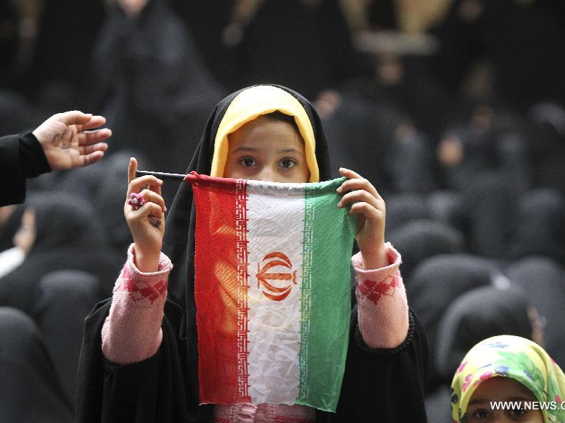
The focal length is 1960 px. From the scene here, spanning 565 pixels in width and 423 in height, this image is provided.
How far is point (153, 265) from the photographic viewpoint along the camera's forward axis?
4.65 meters

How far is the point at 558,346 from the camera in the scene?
9.89 meters

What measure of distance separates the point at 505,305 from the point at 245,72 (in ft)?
31.9

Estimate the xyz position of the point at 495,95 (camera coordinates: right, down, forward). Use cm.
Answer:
(210, -115, 1936)

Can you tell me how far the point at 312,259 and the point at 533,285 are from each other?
5.92 meters

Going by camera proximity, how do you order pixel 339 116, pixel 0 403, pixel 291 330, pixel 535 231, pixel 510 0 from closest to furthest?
1. pixel 291 330
2. pixel 0 403
3. pixel 535 231
4. pixel 339 116
5. pixel 510 0

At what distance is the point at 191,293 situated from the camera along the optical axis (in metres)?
5.11

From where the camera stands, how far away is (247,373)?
4976 mm

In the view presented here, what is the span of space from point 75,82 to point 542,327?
8999mm

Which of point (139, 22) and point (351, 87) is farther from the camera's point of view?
point (351, 87)

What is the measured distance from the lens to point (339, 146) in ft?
47.7

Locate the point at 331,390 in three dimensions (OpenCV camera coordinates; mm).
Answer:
(122, 447, 4879)

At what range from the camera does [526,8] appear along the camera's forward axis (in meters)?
19.5

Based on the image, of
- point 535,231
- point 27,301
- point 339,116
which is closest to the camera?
point 27,301

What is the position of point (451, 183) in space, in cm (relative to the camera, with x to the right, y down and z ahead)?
(141, -24, 1630)

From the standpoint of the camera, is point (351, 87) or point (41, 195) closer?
point (41, 195)

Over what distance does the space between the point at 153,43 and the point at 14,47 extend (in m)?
3.85

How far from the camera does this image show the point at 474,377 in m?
5.61

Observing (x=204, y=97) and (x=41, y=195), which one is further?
(x=204, y=97)

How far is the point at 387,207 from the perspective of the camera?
12.8 m

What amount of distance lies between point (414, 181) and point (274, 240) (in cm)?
1065

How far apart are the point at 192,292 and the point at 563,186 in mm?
11462

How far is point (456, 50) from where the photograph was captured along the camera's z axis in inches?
794
